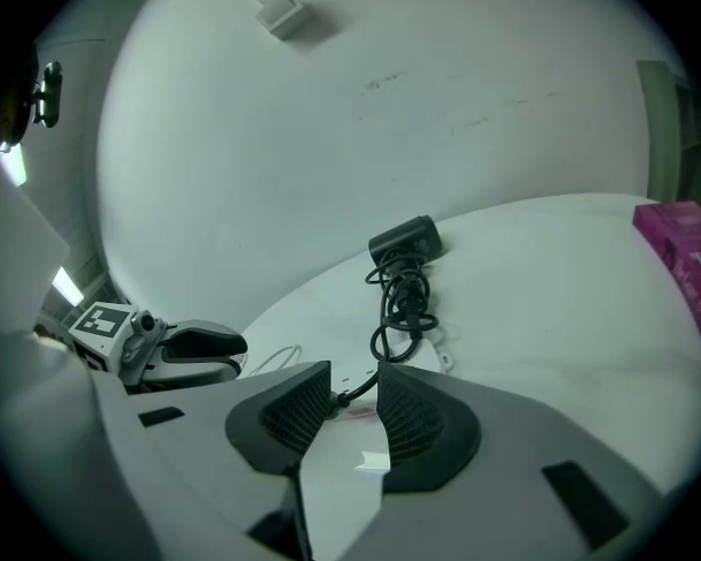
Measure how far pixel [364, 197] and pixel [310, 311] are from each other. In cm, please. approx 28.8 centimetres
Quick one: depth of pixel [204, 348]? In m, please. It's 0.160 metres away.
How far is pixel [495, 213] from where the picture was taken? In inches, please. Maybe 10.5 inches.
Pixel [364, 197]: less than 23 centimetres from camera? Nope.
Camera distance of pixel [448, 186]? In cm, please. Roughly 32.0 centimetres from the viewpoint.
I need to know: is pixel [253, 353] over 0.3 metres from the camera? Yep.
